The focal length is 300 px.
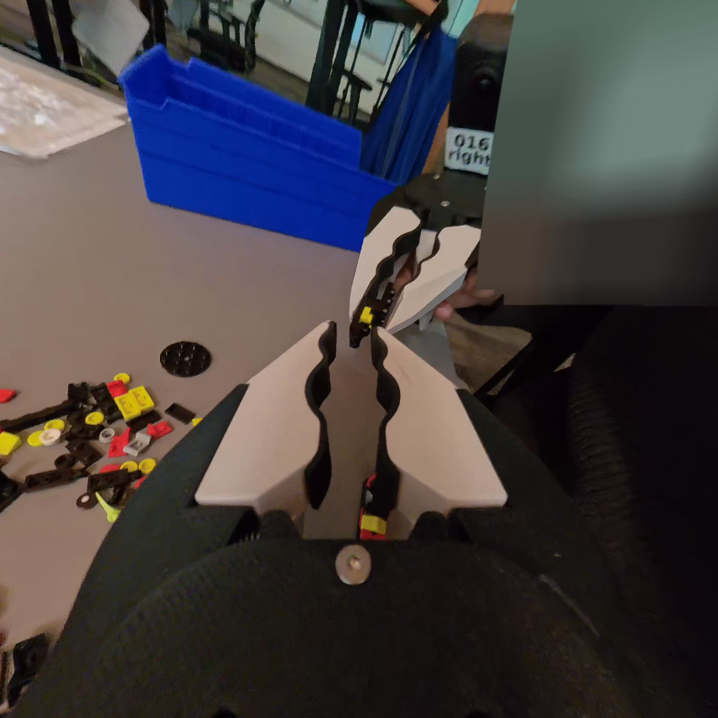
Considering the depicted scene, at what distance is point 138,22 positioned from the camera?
201.9 cm

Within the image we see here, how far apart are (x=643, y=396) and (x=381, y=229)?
0.660 ft

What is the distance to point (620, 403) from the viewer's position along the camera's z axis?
0.669 feet

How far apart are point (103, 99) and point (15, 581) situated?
624 mm

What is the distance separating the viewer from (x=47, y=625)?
0.122m

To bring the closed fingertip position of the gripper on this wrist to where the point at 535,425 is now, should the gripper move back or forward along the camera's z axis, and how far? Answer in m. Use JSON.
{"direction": "forward", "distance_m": 0.103}

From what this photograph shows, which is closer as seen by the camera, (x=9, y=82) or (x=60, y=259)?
(x=60, y=259)

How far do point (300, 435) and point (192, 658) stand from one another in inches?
1.72

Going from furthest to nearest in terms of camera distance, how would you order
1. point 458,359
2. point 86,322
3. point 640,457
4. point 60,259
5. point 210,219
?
point 458,359
point 210,219
point 60,259
point 86,322
point 640,457

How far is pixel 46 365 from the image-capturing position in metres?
0.184

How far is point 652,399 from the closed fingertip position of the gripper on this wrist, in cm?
19.1

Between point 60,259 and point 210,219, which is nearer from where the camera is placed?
point 60,259

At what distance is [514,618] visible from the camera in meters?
0.044

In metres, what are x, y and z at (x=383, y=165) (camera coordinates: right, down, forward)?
(0.131, -1.049, 1.636)

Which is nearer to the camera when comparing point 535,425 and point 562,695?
point 562,695

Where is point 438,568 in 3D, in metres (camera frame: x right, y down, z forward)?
(0.013, 0.035, 0.050)

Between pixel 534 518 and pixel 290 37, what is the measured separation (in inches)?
244.78

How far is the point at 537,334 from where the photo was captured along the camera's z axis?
414 mm

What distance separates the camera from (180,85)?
15.72 inches

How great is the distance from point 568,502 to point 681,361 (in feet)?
0.646

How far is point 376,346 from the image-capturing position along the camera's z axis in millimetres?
128

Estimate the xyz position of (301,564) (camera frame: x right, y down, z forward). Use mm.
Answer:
(-10, 34, 50)

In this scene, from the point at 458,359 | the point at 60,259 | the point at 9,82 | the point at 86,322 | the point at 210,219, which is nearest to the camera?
the point at 86,322

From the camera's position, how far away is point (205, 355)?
0.739 ft

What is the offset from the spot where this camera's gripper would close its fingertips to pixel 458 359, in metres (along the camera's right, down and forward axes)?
(0.543, 0.015, 1.488)

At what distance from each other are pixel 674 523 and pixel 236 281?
0.357 metres

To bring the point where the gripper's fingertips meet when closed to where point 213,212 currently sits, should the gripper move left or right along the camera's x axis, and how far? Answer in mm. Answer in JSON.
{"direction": "left", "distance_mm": 170}
